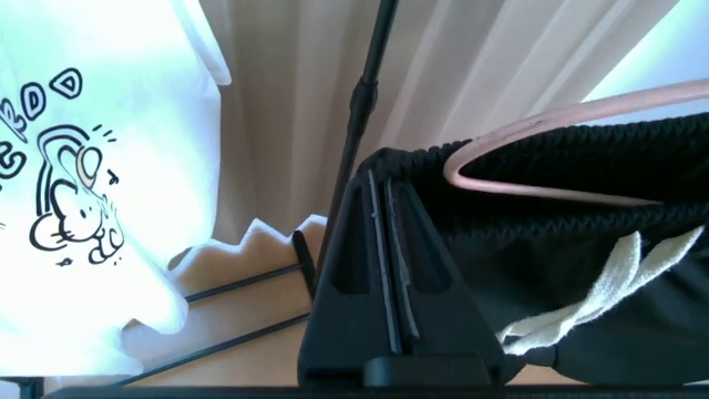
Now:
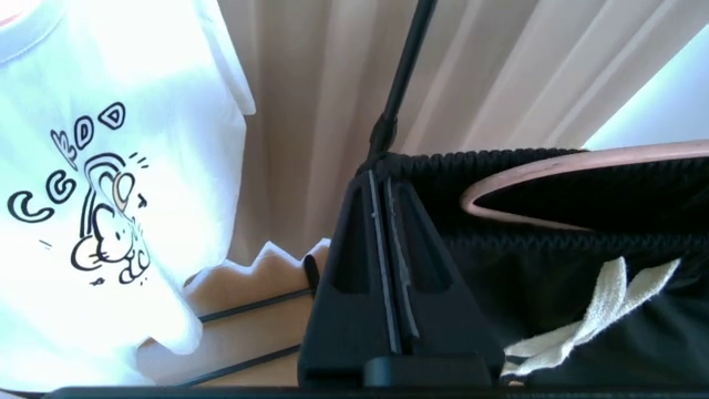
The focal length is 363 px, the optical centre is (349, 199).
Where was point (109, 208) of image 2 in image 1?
[70, 184]
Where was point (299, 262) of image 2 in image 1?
[288, 238]
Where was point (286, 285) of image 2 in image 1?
[275, 261]
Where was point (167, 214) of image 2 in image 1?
[144, 191]
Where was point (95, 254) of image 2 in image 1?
[58, 233]
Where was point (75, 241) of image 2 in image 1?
[33, 219]
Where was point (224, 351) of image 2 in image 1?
[213, 329]
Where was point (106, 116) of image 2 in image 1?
[60, 84]
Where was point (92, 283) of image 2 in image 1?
[58, 263]
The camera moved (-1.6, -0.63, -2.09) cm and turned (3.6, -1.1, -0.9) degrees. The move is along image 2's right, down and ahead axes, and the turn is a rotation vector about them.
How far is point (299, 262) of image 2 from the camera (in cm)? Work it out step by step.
In image 1: (288, 238)
Lens distortion: small
Without the rotation = (288, 238) rotated by (-3.6, 1.1, 0.9) degrees = (294, 260)
Parallax in x = 294 - 299 = -5 px, too small to triangulate
Depth ~ 135.8 cm
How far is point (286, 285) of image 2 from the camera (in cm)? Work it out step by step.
In image 1: (275, 261)
Lens distortion: small
Without the rotation = (275, 261) rotated by (-3.6, 1.1, 0.9) degrees = (280, 283)
Parallax in x = 280 - 286 = -6 px, too small to triangulate
Depth ~ 129.2 cm
